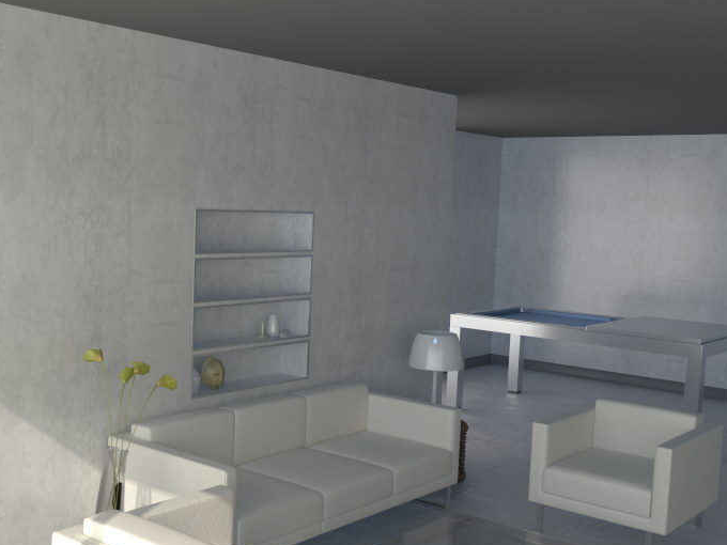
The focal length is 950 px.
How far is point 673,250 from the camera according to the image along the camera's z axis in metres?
9.43

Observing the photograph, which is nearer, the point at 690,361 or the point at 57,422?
the point at 57,422

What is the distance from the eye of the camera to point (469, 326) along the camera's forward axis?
317 inches

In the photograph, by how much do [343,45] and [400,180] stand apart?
1642 millimetres

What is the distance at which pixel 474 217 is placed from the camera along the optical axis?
400 inches

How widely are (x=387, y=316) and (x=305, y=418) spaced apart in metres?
1.19

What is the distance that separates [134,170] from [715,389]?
22.0ft

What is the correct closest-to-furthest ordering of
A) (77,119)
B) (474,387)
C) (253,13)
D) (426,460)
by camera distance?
(253,13) < (77,119) < (426,460) < (474,387)

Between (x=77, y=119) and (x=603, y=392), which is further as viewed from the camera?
(x=603, y=392)

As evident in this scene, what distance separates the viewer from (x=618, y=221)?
975cm

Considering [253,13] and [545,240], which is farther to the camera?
[545,240]

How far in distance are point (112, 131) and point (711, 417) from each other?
6.11 meters

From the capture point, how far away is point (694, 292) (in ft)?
30.6

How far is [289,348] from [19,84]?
2361 millimetres

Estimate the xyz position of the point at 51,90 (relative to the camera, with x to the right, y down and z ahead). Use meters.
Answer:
(-1.36, -0.79, 4.07)

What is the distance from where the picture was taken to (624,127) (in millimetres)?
8760

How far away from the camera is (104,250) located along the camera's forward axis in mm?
4357

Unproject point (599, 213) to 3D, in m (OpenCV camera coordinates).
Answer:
(2.40, -0.60, 9.87)

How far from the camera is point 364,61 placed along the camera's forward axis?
17.0 feet

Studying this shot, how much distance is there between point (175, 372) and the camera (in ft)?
15.6

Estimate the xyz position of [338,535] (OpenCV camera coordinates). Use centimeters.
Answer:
(-13, 138, 492)

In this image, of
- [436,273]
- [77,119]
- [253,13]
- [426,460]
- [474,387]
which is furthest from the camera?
[474,387]

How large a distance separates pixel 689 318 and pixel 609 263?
0.96 m
